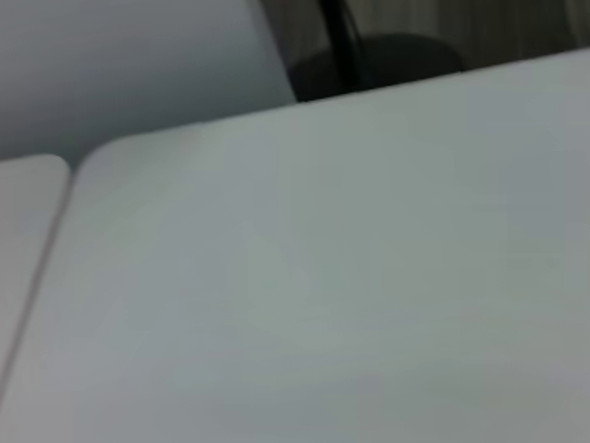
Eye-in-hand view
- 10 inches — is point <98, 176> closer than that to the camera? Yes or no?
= no
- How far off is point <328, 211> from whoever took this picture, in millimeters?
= 553
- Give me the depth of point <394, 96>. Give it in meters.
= 0.605
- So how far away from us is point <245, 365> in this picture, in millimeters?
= 495
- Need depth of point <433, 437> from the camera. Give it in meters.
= 0.436
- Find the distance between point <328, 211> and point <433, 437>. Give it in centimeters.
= 16.0
